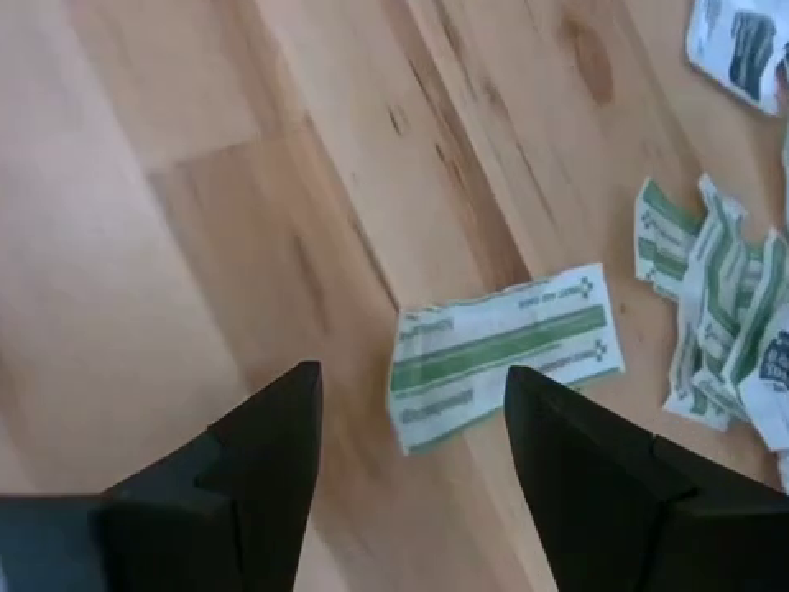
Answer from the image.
Is the list [the small white packet at <783, 388>, the green-striped strip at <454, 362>] already sorted by image x from largest to smallest, with x growing rightward?
yes
Quick one: tapping the green-striped strip to move it farther from the small white packet at <783, 388>. left or right side, as seen in the image?
right
